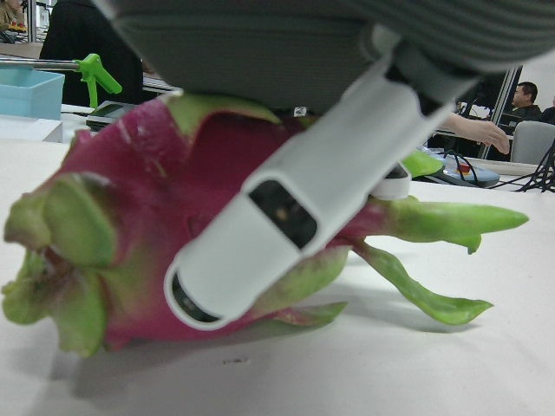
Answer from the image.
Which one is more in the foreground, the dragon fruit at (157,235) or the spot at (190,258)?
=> Pretty sure it's the spot at (190,258).
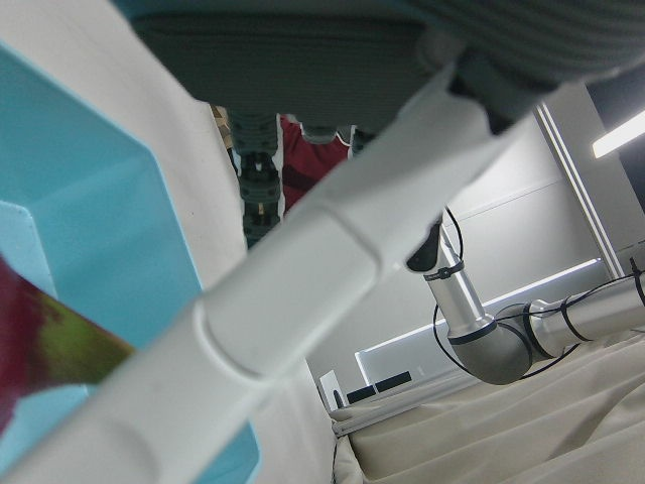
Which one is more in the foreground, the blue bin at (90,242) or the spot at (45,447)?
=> Pretty sure it's the spot at (45,447).
